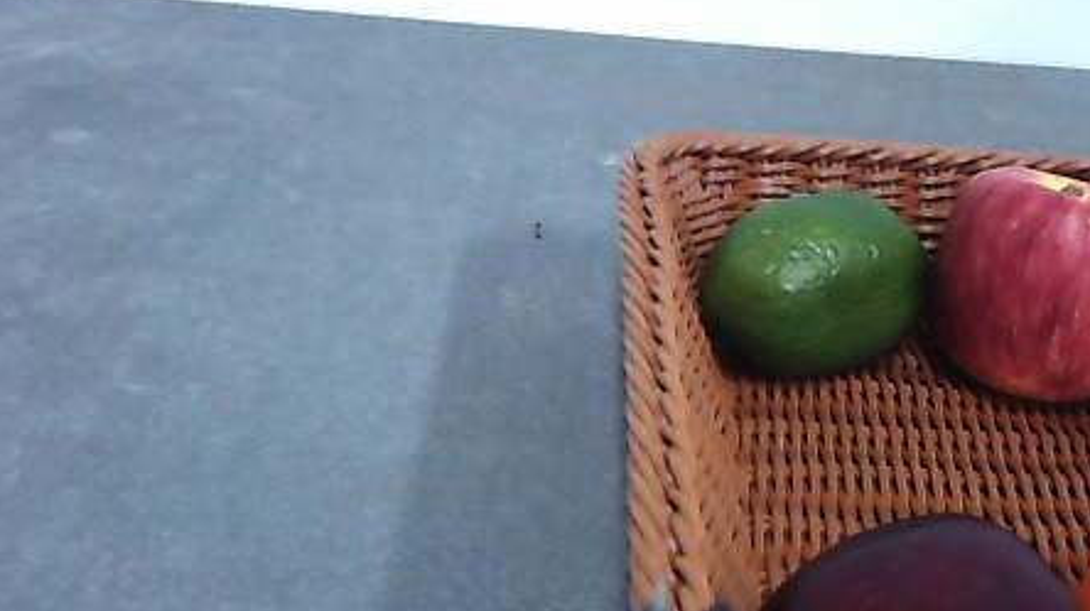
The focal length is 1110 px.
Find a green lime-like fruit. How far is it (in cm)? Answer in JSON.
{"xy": [813, 283], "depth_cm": 33.5}
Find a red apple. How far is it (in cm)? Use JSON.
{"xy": [1051, 263], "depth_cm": 32.9}
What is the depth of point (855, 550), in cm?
21.6
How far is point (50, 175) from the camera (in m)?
0.47
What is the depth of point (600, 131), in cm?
57.2
